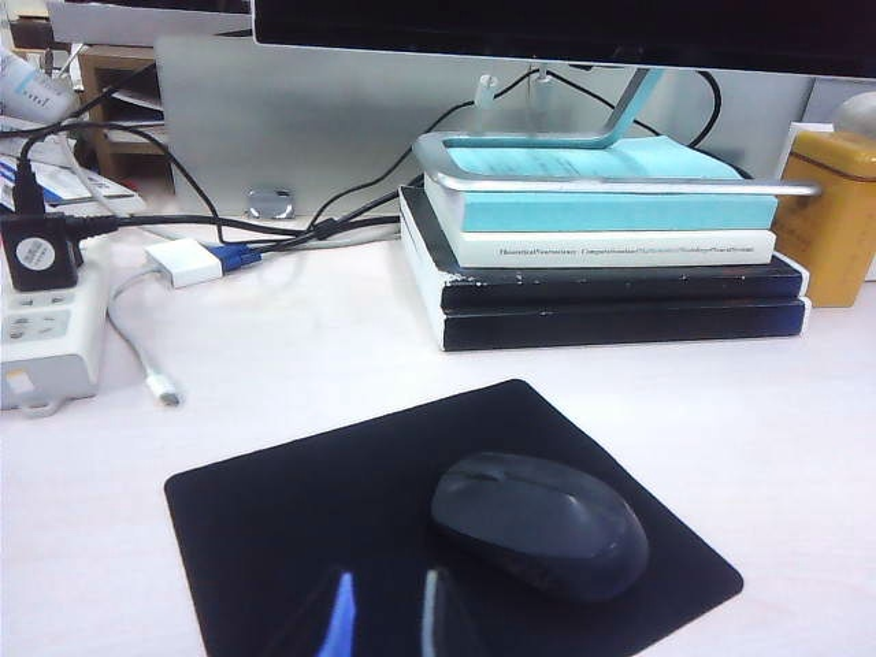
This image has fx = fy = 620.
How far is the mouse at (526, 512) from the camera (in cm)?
26.9
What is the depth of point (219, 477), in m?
0.315
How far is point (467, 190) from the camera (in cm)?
44.1
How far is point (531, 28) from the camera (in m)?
0.441
